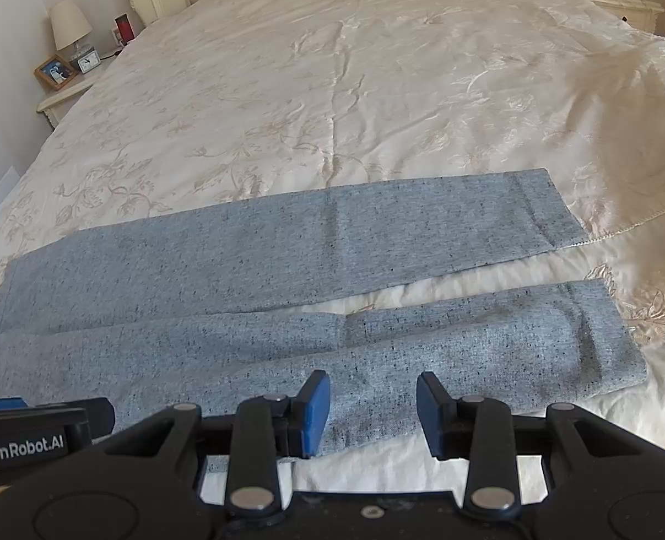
<question>Tell me the distance from the viewpoint to the point at (x=133, y=322). Measure in millimeters.</question>
<answer>Close to 450 mm.</answer>
<question>Tell me the distance from the viewpoint to the point at (x=167, y=336). Measure in millimeters.</question>
<answer>Close to 412 mm.</answer>
<question>Tell me the distance from the viewpoint to the point at (x=573, y=69). Measure in millimeters.</question>
<answer>Close to 603 mm.</answer>
